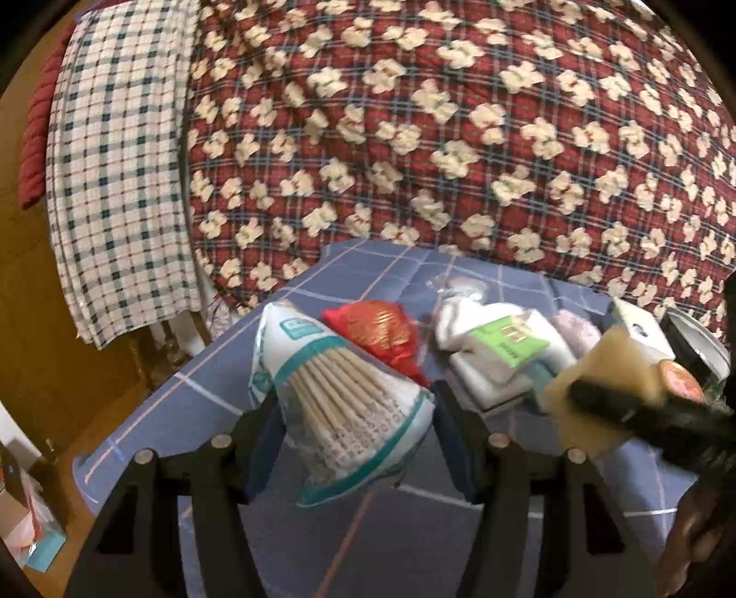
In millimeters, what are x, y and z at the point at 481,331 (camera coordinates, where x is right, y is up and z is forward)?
(95, -13, 206)

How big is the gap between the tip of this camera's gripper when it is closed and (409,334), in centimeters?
12.2

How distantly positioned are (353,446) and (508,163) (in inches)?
19.01

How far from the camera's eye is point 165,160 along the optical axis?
492 mm

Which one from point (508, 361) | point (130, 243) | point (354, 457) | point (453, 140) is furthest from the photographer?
point (130, 243)

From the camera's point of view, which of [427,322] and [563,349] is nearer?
[563,349]

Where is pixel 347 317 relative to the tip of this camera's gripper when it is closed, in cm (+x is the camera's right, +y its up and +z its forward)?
(-1.2, 3.2, 12.1)

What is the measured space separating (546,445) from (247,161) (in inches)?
28.40

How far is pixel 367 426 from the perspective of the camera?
0.290 ft

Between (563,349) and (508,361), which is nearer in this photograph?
(508,361)

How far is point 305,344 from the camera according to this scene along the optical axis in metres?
0.107

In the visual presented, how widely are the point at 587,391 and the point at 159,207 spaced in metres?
0.817

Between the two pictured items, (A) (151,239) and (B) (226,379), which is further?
(A) (151,239)

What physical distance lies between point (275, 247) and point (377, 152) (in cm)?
33.6

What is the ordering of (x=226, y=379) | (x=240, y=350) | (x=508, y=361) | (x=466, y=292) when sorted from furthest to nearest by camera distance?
1. (x=466, y=292)
2. (x=240, y=350)
3. (x=226, y=379)
4. (x=508, y=361)

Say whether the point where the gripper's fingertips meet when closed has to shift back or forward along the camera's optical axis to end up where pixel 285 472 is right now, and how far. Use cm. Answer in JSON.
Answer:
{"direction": "forward", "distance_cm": 2.2}

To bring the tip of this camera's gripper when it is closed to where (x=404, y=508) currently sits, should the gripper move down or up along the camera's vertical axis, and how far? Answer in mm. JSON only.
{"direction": "down", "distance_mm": 79}

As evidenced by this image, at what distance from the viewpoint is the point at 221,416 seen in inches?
7.19

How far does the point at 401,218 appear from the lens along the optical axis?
525 mm

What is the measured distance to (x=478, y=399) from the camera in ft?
0.628

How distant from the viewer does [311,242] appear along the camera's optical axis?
0.616 meters

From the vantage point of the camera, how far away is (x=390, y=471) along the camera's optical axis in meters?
0.085

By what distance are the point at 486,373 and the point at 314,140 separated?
53.9 centimetres

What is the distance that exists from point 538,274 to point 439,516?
48.6 cm

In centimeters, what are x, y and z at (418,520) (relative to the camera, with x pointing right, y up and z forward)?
(3.4, -11.9, 12.8)

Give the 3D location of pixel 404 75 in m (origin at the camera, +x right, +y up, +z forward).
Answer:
(0.076, 0.410, 0.348)

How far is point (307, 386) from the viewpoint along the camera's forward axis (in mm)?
96
